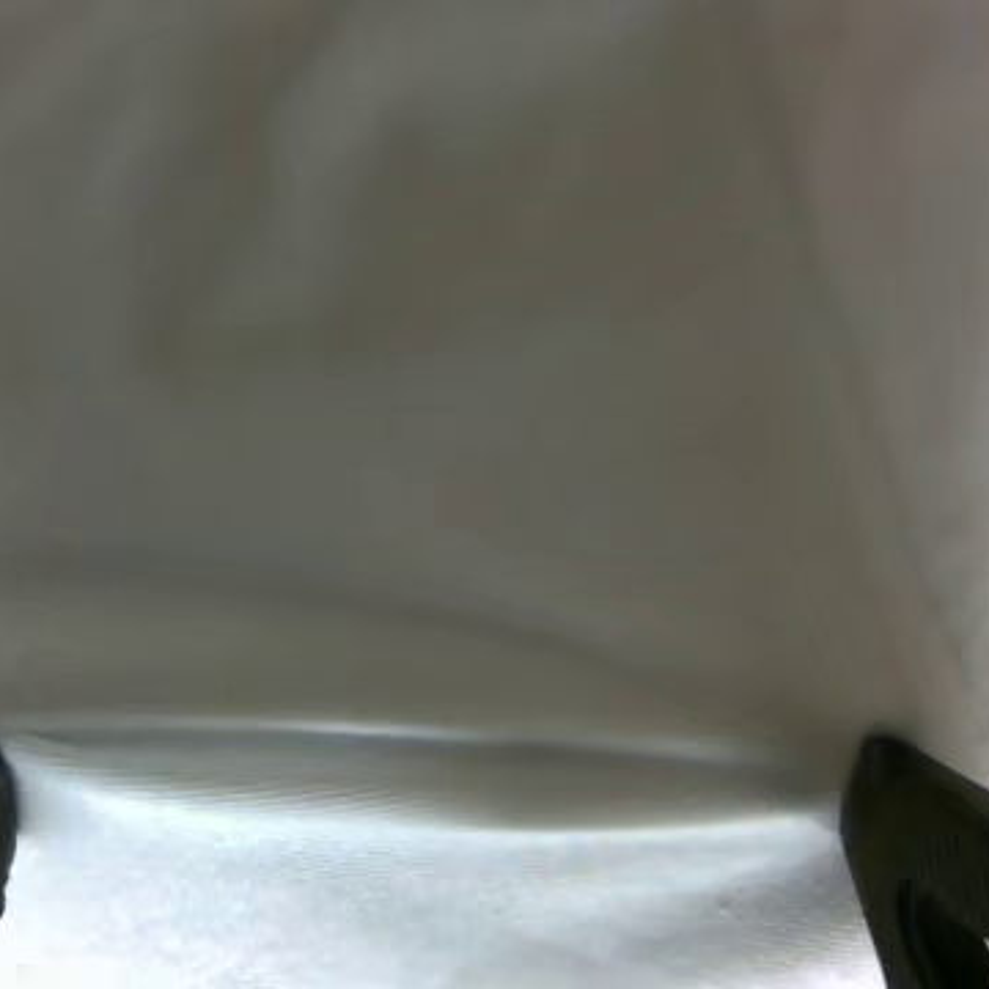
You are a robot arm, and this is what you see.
What depth does the camera see the cloth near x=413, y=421 at?
0.08 meters
As the gripper's camera sees it, which way, up or down, to aim at the cloth?
Up
